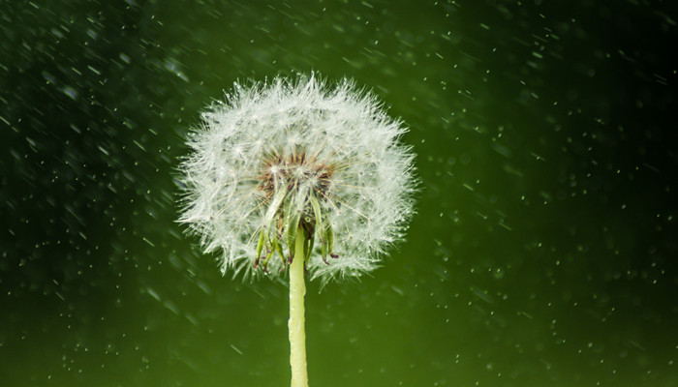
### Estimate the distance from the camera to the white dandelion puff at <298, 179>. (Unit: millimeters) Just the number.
142

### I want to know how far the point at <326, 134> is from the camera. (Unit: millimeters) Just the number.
150

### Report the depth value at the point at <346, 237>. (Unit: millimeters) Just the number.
149

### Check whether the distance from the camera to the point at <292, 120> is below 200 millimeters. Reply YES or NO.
YES

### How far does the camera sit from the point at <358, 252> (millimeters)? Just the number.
155

